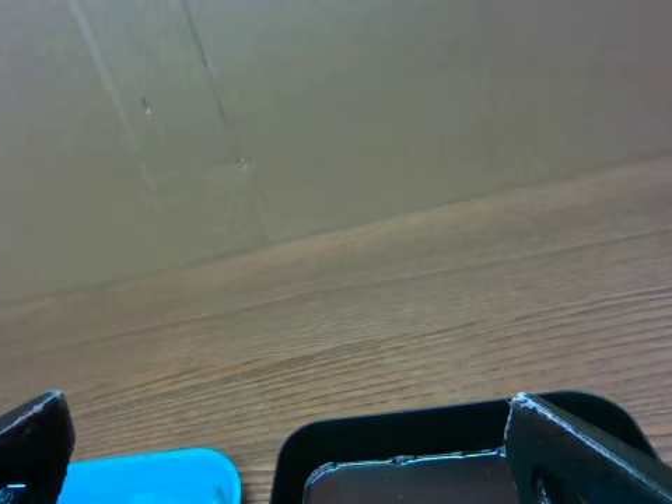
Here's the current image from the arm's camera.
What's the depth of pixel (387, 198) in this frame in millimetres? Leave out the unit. 624
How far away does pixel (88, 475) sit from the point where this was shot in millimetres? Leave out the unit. 333
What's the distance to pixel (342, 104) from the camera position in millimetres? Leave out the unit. 573
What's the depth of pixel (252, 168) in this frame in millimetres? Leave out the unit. 614
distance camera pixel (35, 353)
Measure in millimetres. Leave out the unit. 548
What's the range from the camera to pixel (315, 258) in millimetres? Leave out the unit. 582
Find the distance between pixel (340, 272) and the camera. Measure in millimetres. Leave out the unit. 535
